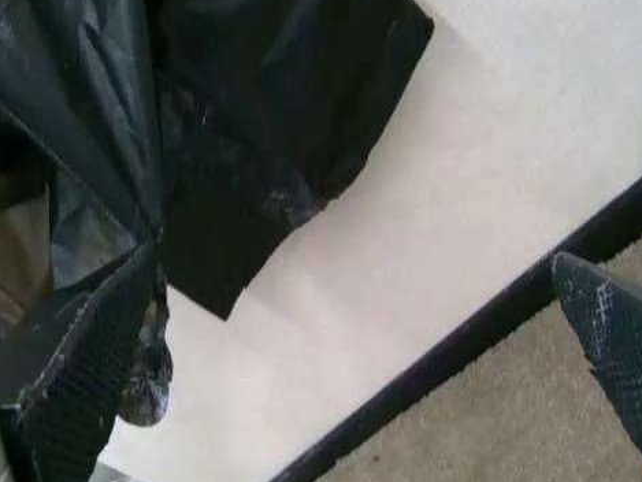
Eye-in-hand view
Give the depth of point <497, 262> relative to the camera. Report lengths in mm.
approximately 520 mm
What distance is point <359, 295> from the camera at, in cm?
approximately 54 cm
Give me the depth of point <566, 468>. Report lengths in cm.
approximately 47 cm
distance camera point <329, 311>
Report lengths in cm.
approximately 55 cm
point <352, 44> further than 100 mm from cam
yep
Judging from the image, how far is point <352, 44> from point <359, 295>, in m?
approximately 0.26 m
